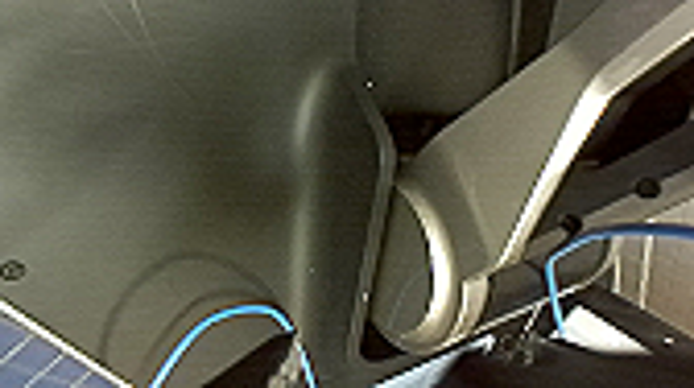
[request] What depth would a depth sensor at the camera report for pixel column 654, row 200? (Unit: centimetres)
[reply] 14.8 cm from the camera.
[request] Looking at this photo, what's the depth of pixel column 596, row 30? (Unit: centimetres)
[reply] That's 14.5 cm.
[request] Which would the camera see as farther away: pixel column 72, row 92 or pixel column 121, row 266?
[reply] My answer is pixel column 121, row 266.
